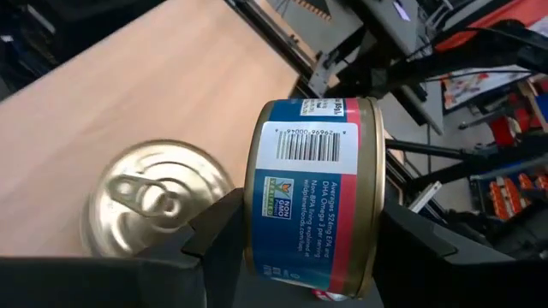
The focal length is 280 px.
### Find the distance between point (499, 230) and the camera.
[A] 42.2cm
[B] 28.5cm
A

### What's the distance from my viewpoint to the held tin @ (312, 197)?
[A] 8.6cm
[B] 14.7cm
A

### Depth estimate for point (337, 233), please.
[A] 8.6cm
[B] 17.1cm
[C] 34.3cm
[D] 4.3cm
A

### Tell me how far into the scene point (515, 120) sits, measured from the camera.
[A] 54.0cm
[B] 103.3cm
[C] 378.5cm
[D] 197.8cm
C

